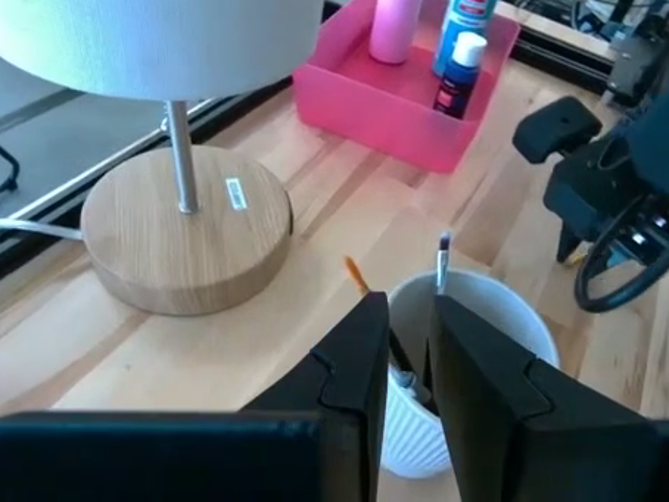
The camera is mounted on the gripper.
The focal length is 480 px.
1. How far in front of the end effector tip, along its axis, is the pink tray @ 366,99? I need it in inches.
about 13.8 in
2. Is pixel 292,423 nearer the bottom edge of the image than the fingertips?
yes
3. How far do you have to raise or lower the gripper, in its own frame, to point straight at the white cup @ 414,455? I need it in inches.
4.8 in down
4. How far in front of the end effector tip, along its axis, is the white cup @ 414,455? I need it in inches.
about 3.3 in
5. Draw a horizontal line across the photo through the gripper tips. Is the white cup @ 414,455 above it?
no
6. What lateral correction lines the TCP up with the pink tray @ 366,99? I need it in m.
0.012 m to the left
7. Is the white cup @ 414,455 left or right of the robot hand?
right
